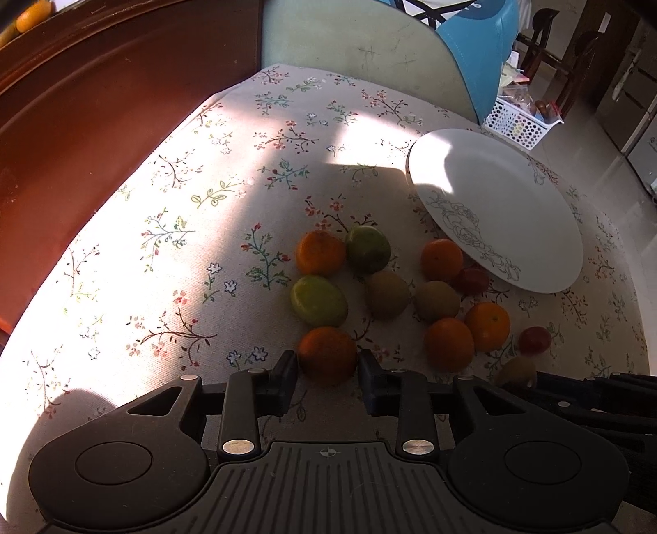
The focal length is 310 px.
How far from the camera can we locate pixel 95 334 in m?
0.16

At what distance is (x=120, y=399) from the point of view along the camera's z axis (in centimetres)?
14.0

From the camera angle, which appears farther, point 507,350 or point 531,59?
point 531,59

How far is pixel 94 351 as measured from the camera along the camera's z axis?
0.495 feet

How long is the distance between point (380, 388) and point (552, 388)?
0.442ft

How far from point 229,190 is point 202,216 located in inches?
1.27

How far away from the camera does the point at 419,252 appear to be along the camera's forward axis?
0.728ft

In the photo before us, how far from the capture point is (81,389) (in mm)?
136

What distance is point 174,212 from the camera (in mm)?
211

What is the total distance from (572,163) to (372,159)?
1.53 meters

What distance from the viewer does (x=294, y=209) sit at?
0.737 ft

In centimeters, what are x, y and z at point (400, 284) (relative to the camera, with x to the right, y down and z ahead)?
(4.3, 0.0, 18.3)

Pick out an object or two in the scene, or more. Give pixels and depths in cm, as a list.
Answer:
- orange [327,355]: 14.1 cm

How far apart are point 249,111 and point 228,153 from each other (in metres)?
0.07

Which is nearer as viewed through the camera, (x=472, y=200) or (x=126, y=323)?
(x=126, y=323)

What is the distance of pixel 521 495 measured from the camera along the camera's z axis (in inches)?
1.55

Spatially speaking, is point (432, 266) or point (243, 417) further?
point (432, 266)

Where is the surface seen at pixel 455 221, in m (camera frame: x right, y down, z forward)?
(0.100, -0.050, 0.227)
